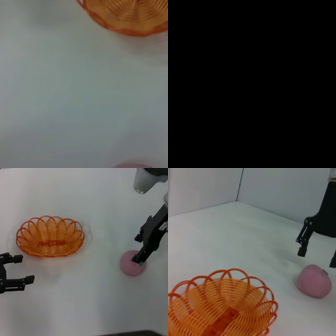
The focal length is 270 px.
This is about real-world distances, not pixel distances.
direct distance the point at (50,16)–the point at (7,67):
3 inches.
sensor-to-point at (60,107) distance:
11 inches.
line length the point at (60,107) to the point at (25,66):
2 inches.
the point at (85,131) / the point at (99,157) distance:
1 inch.
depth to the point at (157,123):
10 inches.
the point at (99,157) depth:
10 inches.
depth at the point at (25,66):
11 inches.
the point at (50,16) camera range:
12 inches.
